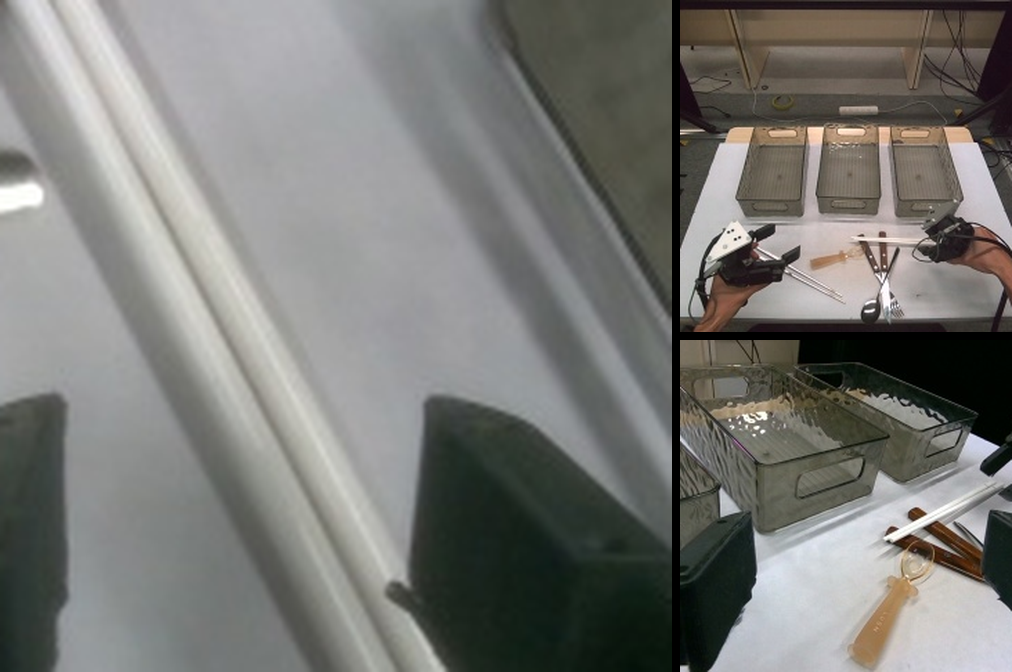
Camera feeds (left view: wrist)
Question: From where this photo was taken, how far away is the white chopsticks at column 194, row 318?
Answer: Around 15 centimeters.

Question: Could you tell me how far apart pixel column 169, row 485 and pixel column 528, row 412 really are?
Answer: Around 6 centimeters.

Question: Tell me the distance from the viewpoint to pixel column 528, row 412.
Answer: Around 16 centimeters.

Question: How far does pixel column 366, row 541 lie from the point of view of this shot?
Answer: Around 15 centimeters.

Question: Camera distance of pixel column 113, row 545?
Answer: Around 13 centimeters.

